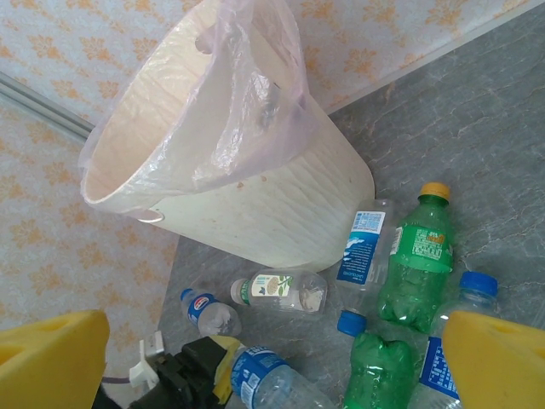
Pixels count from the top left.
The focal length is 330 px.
[request] Which of the image's two halves, left or right, should you print if you want the yellow cap at [435, 190] out of the print?
[reply] left
[request] When the yellow cap at [435, 190] is dragged toward the photo's centre, which side of it leads, left or right?
[reply] left
